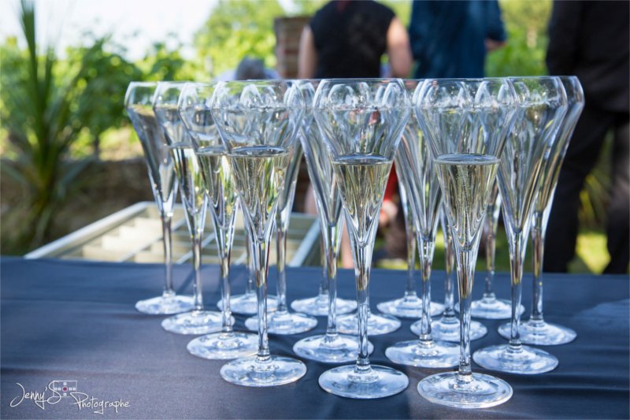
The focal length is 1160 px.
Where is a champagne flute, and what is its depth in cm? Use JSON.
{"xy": [465, 199], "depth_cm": 78.7}
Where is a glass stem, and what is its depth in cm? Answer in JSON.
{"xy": [363, 301], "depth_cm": 83.3}
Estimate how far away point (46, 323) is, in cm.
99.3
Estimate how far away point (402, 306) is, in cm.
104.7
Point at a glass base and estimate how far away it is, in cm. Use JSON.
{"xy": [465, 390], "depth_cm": 81.2}
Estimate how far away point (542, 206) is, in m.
0.946
